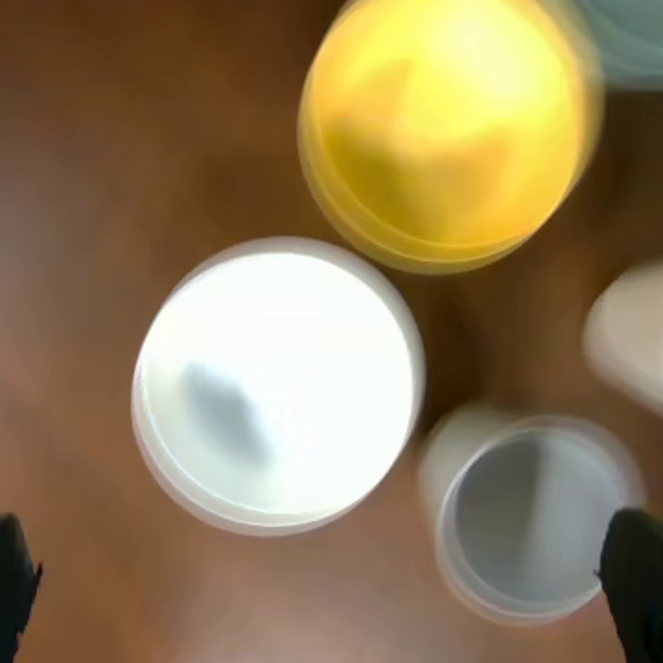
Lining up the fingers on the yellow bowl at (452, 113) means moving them 6.2 cm right and 4.1 cm up.
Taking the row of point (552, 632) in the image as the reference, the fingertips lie above it.
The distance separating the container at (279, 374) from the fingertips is 20.3 cm.
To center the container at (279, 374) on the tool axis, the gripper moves 2.2 cm left and 7.7 cm down.
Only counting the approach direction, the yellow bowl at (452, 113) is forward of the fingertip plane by 23.5 cm.
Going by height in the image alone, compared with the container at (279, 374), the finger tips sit lower.
